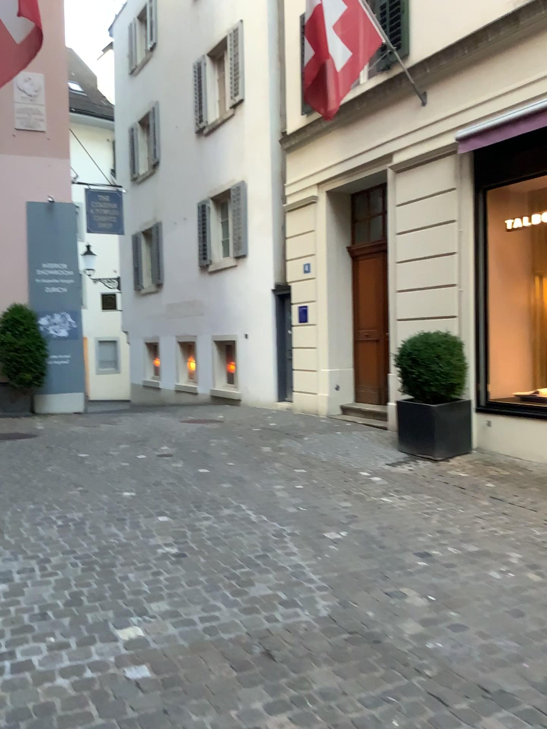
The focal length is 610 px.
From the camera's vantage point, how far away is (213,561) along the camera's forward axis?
3.52 metres

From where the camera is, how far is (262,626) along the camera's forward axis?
9.06 feet

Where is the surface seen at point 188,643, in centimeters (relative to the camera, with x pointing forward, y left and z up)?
(258, 36, -122)

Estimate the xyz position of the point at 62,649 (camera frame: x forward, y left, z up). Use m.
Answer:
(2.47, 0.85, -1.19)

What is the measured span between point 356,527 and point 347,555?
583mm

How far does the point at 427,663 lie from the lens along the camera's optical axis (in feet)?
8.22

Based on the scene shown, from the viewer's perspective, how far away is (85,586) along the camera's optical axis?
3.07 m

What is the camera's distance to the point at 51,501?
461 cm

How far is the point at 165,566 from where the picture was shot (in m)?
3.39

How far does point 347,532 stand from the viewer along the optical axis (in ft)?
13.6

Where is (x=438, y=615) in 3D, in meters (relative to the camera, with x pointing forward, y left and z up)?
(2.95, -0.81, -1.26)

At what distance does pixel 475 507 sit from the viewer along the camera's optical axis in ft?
16.2

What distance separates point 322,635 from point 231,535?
137 cm

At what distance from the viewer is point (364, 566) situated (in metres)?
3.55
